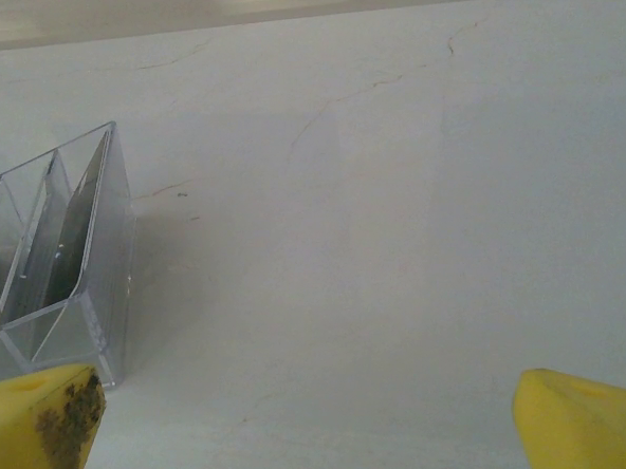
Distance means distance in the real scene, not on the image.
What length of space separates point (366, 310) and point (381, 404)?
0.133 ft

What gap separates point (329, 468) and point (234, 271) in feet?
0.326

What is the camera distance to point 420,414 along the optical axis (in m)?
0.153

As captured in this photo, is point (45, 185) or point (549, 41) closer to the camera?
point (45, 185)

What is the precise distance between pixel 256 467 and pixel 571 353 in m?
0.126

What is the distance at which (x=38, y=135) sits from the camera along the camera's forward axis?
322mm

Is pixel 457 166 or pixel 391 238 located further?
pixel 457 166

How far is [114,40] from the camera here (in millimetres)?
419

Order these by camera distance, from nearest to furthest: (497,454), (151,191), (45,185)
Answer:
(497,454), (45,185), (151,191)

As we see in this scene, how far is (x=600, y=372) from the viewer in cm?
15.3

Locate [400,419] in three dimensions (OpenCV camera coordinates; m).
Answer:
(0.032, 0.069, 0.153)

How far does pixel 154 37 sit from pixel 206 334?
0.343 m

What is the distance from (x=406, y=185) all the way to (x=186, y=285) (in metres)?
0.127

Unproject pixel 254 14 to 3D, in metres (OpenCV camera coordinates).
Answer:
(-0.057, -0.213, 0.401)

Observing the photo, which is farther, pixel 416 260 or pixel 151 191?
pixel 151 191

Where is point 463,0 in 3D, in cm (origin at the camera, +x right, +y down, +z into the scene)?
(12.6, -19.6, 35.0)

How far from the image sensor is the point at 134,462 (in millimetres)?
156

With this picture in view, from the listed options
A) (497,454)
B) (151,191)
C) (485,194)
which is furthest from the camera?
(151,191)

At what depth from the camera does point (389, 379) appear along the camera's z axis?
16.3 centimetres

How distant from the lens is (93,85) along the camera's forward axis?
362mm

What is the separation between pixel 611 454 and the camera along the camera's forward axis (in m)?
0.067

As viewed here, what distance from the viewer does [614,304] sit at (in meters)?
0.168

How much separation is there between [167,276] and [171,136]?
0.123 meters
